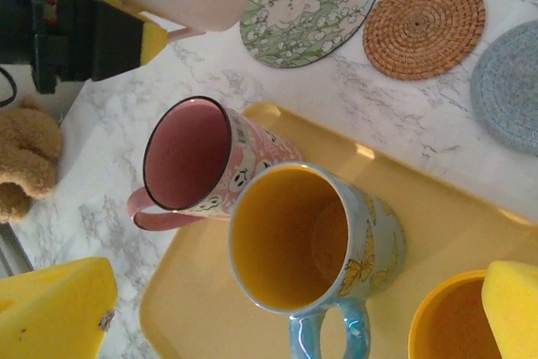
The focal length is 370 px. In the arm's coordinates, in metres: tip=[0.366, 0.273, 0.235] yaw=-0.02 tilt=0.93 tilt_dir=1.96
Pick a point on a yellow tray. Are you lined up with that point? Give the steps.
Yellow tray: pixel (196, 315)
Going straight down, the gripper lands at: (440, 286)
Offset right in the image ≈ -0.232 m
Offset up in the image ≈ -0.026 m
Image right, in the arm's axes = (cos(yaw), sin(yaw)) = (cos(-0.02), sin(-0.02)) = (1.000, -0.020)
Image up, in the arm's axes = (-sin(yaw), cos(yaw)) = (0.020, 1.000)
Move = offset right × image right + offset up × image up = -0.232 × (1.000, -0.020) + (-0.026) × (0.020, 1.000) = (-0.233, -0.021) m
New position = tip + move = (0.366, 0.273) + (-0.233, -0.021) = (0.133, 0.252) m
Length of the move = √((-0.233)² + (-0.021)²) = 0.234 m
Lined up (within 0.02 m)? 0.234 ≥ 0.02, so no
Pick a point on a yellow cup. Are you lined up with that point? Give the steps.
Yellow cup: pixel (450, 325)
Going straight down, the gripper lands at: (440, 286)
Offset right in the image ≈ 0.004 m
Offset up in the image ≈ -0.024 m
Image right, in the arm's axes = (cos(yaw), sin(yaw)) = (cos(-0.02), sin(-0.02)) = (1.000, -0.020)
Image up, in the arm's axes = (-sin(yaw), cos(yaw)) = (0.020, 1.000)
Move = offset right × image right + offset up × image up = 0.004 × (1.000, -0.020) + (-0.024) × (0.020, 1.000) = (0.004, -0.024) m
New position = tip + move = (0.366, 0.273) + (0.004, -0.024) = (0.370, 0.249) m
Length of the move = √(0.004² + (-0.024)²) = 0.024 m
Lined up (within 0.02 m)? 0.024 ≥ 0.02, so no
